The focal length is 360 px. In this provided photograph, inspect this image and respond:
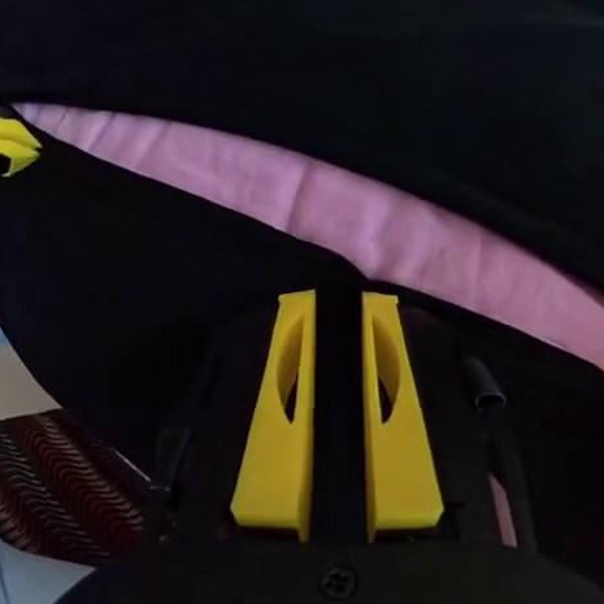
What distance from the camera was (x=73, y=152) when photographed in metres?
0.237

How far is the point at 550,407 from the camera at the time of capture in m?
0.148

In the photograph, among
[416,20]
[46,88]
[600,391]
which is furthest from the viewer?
[46,88]

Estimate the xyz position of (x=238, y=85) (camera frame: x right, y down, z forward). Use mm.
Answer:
(-42, -132, 201)

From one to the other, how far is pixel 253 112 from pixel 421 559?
21.7 cm

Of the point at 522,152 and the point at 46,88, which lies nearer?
the point at 522,152

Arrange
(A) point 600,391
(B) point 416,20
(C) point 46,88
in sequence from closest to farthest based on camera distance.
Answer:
(A) point 600,391 < (B) point 416,20 < (C) point 46,88

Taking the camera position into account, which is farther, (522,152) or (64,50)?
(64,50)

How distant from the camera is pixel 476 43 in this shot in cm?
16.9

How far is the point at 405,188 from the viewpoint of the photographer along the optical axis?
0.175 m

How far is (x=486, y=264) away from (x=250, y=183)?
13.3 centimetres

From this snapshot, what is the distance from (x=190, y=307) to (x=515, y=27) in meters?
0.261

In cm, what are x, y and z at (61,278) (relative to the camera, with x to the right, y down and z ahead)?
(-16.5, -1.5, 22.3)

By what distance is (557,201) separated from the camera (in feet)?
0.505

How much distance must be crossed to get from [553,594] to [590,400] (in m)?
0.149

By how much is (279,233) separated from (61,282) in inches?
6.24

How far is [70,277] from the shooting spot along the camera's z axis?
8.67 inches

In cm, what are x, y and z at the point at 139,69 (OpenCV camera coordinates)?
(-12.4, -16.9, 22.5)

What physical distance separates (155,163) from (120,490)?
512 mm

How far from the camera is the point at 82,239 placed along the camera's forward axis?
0.723ft

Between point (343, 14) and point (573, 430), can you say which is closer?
point (573, 430)

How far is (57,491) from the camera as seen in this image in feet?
1.436

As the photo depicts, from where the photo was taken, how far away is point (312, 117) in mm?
188
